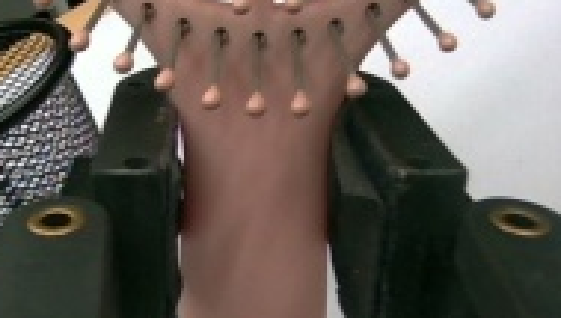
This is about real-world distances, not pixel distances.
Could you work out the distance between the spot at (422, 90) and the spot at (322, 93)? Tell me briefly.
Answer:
Roughly 0.226 metres.
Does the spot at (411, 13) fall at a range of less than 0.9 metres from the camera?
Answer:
yes
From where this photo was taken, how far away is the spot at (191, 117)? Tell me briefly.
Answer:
Roughly 0.094 metres.
